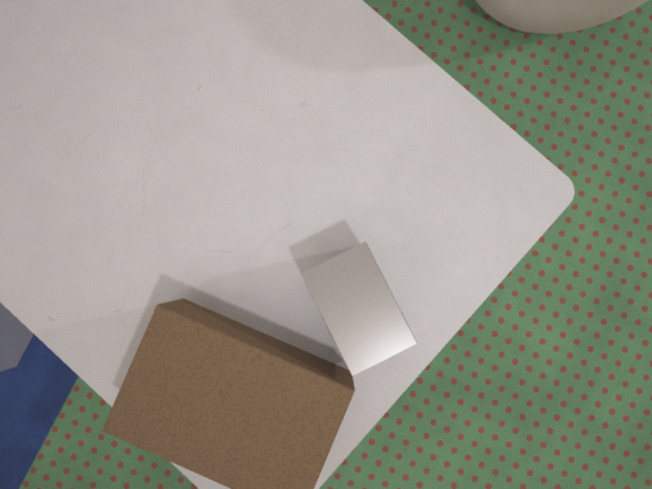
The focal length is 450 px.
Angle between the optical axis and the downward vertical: 3°
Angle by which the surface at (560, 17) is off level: 82°
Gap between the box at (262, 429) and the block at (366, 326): 0.007 metres
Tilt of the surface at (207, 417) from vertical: 90°
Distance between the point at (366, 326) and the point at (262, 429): 0.085 metres
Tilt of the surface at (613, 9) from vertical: 4°
